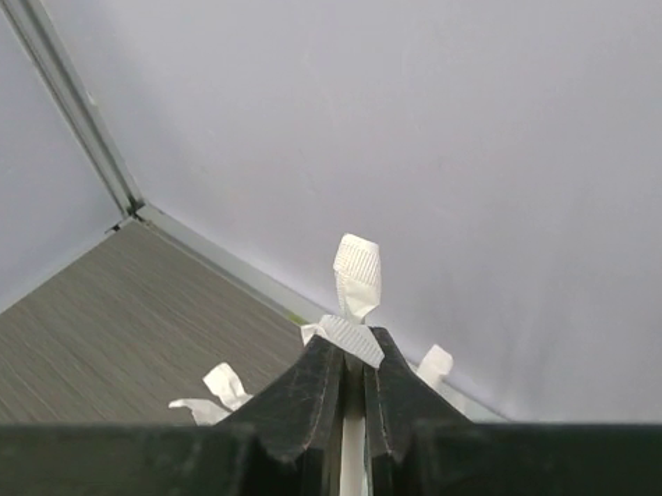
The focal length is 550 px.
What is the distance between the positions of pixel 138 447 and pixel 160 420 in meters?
0.516

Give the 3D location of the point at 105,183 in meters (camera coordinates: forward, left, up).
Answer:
(0.746, 0.299, 0.085)

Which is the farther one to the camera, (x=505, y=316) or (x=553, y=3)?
(x=505, y=316)

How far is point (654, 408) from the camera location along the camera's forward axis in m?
0.338

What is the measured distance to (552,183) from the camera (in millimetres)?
289

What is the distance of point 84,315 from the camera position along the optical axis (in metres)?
0.616

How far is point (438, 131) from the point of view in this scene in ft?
1.064

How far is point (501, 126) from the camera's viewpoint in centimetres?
29.1

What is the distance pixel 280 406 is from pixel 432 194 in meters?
0.291

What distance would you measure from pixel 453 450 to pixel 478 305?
1.251 feet

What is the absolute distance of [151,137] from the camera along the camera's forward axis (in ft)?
2.039

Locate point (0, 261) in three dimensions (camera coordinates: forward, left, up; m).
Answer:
(0.689, 0.404, -0.017)

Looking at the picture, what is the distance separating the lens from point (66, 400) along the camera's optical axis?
0.539 metres

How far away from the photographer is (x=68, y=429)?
0.114 ft

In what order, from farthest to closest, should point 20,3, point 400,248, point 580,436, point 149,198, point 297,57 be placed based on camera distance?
point 149,198 > point 20,3 > point 400,248 > point 297,57 > point 580,436

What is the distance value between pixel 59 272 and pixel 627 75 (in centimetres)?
64.3

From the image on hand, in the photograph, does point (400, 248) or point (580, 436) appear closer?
point (580, 436)

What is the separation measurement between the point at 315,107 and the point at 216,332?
0.281 m

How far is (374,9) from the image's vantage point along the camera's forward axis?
30.2 cm

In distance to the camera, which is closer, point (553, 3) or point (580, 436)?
point (580, 436)

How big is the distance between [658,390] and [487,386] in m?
0.158

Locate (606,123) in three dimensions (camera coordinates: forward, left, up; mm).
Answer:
(249, -129, 58)

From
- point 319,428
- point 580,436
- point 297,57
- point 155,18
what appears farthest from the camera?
point 155,18
